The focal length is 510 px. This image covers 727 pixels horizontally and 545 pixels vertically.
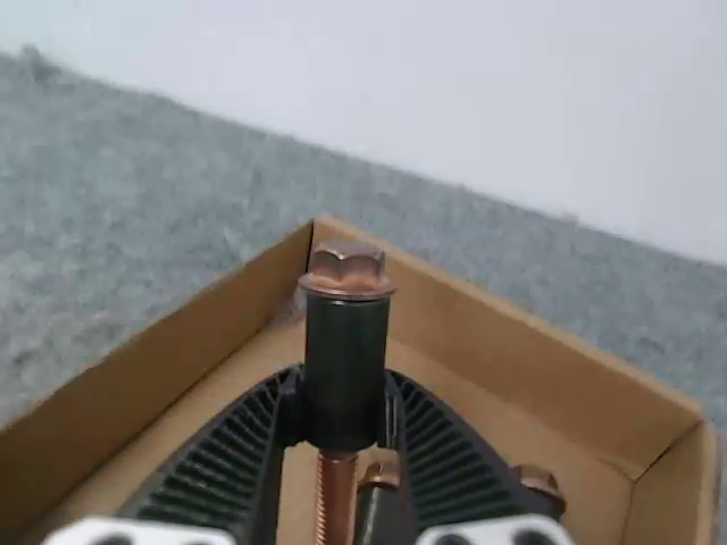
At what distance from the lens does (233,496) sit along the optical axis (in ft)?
0.268

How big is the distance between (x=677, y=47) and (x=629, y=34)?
0.083 ft

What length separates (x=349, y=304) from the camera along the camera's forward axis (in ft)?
0.357

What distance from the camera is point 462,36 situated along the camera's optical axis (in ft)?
1.010

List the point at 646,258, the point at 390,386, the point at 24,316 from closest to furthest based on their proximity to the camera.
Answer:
1. the point at 390,386
2. the point at 24,316
3. the point at 646,258

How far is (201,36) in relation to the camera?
364 millimetres

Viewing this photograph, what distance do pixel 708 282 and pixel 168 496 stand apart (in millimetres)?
350

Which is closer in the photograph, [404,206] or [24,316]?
[24,316]

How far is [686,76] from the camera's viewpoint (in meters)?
0.281

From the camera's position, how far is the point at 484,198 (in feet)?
1.196

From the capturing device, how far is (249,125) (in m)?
0.395

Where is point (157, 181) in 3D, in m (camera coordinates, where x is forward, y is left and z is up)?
(0.327, 0.128, 0.056)

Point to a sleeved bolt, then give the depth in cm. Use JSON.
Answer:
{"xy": [343, 342], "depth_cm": 11.0}

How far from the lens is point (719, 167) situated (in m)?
0.302

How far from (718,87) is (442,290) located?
0.199m

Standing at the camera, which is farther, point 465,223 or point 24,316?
point 465,223

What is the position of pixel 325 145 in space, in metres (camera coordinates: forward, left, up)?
(0.385, 0.025, 0.092)

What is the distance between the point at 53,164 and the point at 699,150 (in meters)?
0.393
